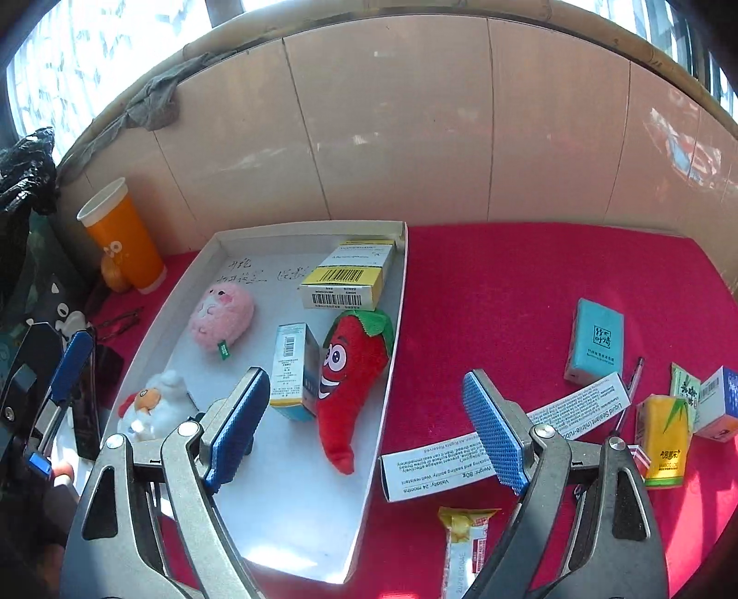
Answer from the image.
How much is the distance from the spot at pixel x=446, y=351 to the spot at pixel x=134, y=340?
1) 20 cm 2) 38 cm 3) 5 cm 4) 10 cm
2) 38 cm
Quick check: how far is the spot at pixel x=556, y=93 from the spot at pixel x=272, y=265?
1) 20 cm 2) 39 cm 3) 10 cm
2) 39 cm
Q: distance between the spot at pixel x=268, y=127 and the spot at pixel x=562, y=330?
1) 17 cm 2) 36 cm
2) 36 cm
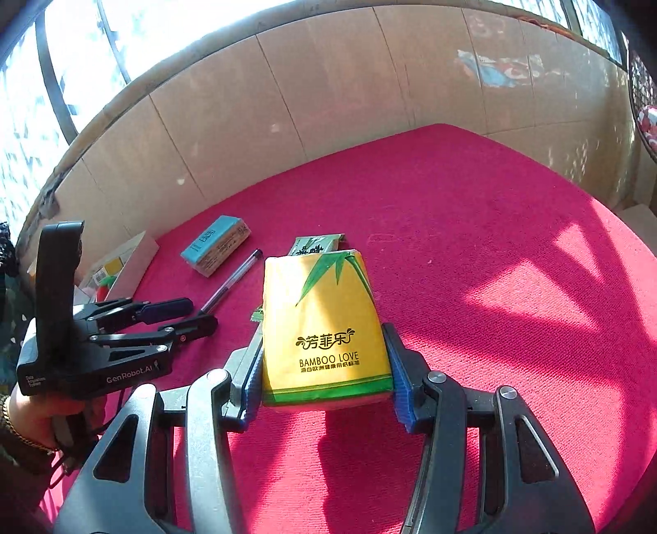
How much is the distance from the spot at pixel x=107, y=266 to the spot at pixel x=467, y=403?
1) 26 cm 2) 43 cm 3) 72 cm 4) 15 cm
2) 43 cm
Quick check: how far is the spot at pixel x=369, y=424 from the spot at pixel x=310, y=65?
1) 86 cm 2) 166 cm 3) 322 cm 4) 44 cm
4) 44 cm
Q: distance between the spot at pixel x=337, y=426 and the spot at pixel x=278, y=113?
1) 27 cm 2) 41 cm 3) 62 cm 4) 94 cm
2) 41 cm
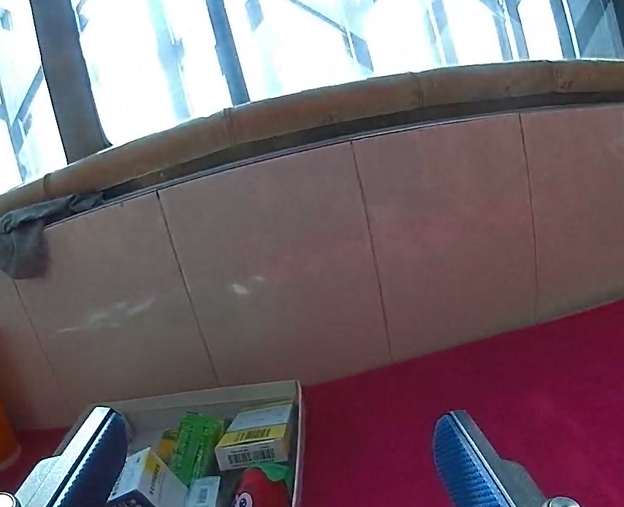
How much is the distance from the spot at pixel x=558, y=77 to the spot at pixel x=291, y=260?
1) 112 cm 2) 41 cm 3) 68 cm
2) 41 cm
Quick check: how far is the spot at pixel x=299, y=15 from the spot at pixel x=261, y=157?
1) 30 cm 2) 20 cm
1) 30 cm
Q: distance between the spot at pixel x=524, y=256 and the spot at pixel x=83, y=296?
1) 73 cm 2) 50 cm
2) 50 cm
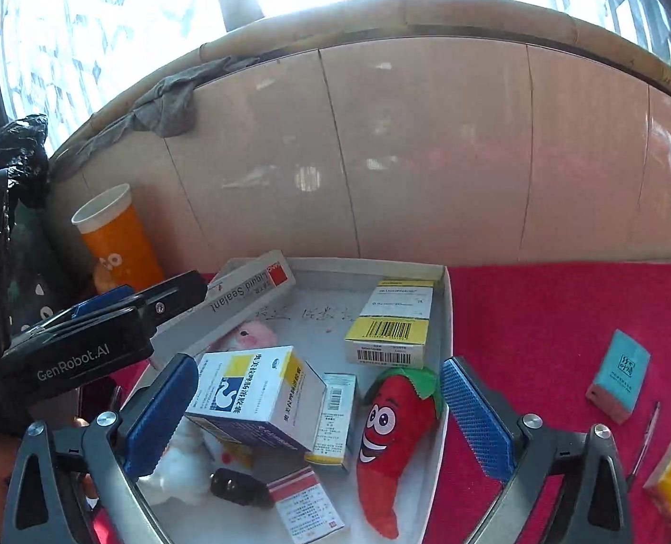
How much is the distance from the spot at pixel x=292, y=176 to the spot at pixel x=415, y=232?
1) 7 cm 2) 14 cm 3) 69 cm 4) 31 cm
2) 14 cm
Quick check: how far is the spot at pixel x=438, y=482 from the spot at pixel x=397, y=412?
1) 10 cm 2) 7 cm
2) 7 cm
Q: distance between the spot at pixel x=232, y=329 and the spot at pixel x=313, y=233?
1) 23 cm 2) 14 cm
2) 14 cm
